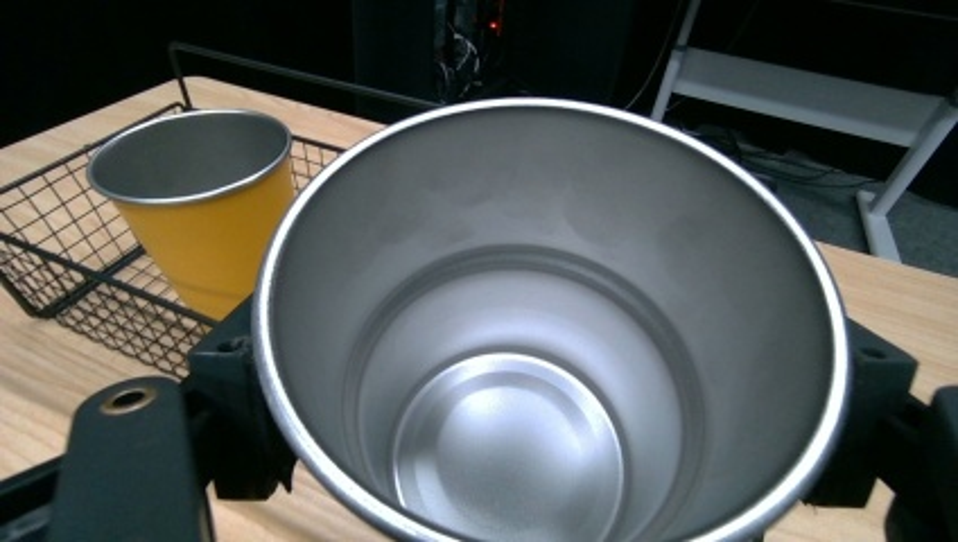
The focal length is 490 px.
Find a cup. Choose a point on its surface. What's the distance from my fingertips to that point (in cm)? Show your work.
Where the fingertips would meet: pixel (516, 308), depth ≈ 11.2 cm
Cup: pixel (190, 175), depth ≈ 26.2 cm
Ahead = object depth − fingertip depth = 26.2 − 11.2 = 15.0 cm
Right of the fingertips ≈ -16.3 cm
Down from the fingertips ≈ -6.1 cm
Total distance = √(ahead² + right² + down²) = √(15.0² + (-16.3)² + (-6.1)²) = 23.0 cm
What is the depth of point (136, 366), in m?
0.27
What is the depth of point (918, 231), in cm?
152.1
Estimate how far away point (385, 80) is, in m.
1.71
